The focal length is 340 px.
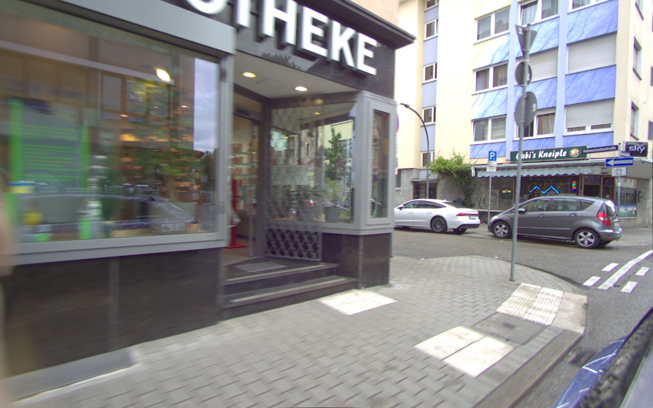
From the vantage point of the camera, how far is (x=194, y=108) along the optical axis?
11.5ft

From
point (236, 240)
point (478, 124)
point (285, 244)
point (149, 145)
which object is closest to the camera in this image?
point (149, 145)

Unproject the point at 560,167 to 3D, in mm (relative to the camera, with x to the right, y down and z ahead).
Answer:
(10440, -1387, 14779)

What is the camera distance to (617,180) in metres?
15.8

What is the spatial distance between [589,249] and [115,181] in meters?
11.8

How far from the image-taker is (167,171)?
3.39m

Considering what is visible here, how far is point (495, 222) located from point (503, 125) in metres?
8.09

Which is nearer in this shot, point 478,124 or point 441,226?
point 441,226

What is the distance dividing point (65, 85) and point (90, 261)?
1.65 meters

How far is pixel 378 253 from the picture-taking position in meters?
9.44

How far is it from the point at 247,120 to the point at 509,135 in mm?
16530

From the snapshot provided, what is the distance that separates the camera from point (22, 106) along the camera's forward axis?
2985 mm

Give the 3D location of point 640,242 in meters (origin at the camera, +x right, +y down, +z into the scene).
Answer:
(10.86, 1.39, 11.50)

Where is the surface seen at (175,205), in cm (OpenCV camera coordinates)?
(-157, 6, 360)

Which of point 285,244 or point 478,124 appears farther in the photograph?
point 478,124

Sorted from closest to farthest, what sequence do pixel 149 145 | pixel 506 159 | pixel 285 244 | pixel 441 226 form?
pixel 149 145, pixel 285 244, pixel 441 226, pixel 506 159

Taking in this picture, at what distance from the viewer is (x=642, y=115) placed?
52.4 ft

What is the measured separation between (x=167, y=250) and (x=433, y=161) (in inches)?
737

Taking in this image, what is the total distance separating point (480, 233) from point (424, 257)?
6371 mm

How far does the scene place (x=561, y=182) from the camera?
63.6 ft

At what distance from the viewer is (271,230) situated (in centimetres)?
541

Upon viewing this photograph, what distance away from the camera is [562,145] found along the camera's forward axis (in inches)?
622
